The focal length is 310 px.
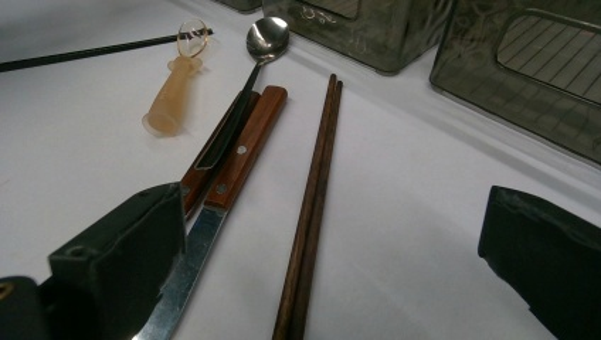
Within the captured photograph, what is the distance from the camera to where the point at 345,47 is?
23.8 cm

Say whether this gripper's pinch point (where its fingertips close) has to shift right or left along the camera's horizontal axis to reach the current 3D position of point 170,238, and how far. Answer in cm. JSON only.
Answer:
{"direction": "left", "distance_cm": 4.1}

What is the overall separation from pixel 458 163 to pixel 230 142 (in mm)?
128

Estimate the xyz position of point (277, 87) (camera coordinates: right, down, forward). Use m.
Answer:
(-0.015, -0.055, 0.206)

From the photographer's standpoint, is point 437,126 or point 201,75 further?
point 201,75

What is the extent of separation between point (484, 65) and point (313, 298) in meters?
0.160

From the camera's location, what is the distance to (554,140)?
6.78 inches

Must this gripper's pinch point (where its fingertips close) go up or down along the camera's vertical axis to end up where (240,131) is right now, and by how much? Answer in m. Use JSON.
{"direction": "up", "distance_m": 0.030}

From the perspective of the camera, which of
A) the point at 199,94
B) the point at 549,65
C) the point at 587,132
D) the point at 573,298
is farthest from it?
the point at 199,94

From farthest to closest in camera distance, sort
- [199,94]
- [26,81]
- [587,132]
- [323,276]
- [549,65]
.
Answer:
[26,81] > [199,94] > [549,65] > [587,132] > [323,276]

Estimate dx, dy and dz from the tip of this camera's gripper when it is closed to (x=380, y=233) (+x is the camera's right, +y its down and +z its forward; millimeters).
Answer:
(29, 23, 33)

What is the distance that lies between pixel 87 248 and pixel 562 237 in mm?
91

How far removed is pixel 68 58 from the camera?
0.902ft

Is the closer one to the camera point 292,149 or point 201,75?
point 292,149

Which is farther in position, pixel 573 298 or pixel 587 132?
pixel 587 132

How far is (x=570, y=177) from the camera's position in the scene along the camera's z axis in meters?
0.159

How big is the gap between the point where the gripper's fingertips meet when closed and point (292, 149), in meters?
0.075

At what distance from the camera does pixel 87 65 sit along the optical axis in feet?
0.870

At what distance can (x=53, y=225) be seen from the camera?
160 millimetres

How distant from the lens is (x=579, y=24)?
137 mm

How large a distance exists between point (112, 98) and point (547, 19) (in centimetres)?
27.2

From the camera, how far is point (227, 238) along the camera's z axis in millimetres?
149

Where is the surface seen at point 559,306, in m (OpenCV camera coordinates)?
(0.054, 0.029, 0.064)

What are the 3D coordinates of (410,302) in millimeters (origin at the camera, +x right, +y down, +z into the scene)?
(45, 54, 125)

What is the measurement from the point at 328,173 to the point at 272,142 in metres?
0.043

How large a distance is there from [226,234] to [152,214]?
0.086 meters

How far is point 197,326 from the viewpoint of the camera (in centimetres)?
12.4
